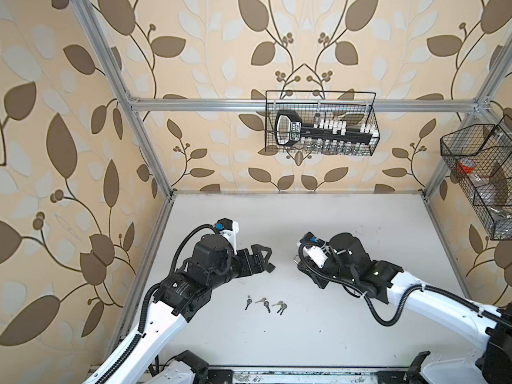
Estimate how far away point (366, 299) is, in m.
0.573
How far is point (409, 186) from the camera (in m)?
1.240
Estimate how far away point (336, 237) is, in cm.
65.0
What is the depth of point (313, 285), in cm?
71.6
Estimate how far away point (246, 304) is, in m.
0.906
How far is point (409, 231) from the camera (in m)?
1.094
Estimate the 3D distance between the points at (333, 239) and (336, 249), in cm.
4.1
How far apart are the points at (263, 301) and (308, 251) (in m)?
0.310
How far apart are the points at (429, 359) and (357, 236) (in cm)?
51.7
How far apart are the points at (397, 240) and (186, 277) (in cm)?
82.3
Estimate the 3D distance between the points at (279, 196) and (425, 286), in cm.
80.2
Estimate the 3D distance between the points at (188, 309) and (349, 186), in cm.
93.4
